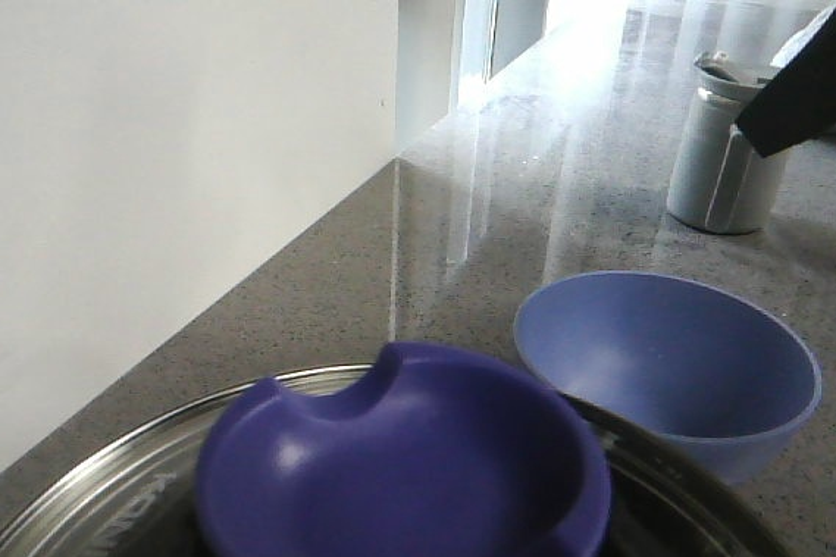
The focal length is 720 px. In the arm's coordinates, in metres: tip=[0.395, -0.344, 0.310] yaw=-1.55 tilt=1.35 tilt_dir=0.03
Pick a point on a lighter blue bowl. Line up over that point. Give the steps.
Lighter blue bowl: at (672, 353)
Going straight down, the gripper lands at: (398, 529)
Offset right in the picture ≈ 0.163 m
Offset up in the picture ≈ 0.274 m
Picture right, in the arm's axes = (cos(yaw), sin(yaw)) = (cos(-1.55), sin(-1.55)) = (0.021, -1.000)
Picture up, in the arm's axes = (-sin(yaw), cos(yaw)) = (1.000, 0.021)
Move = offset right * picture right + offset up * picture up = 0.163 * (0.021, -1.000) + 0.274 * (1.000, 0.021) = (0.277, -0.157) m
New position = tip + move = (0.395, -0.344) + (0.277, -0.157) = (0.672, -0.501) m
Length of the move = sqrt(0.277^2 + (-0.157)^2) = 0.318 m
Lined up already (within 0.02 m)? 0.318 >= 0.02, so no
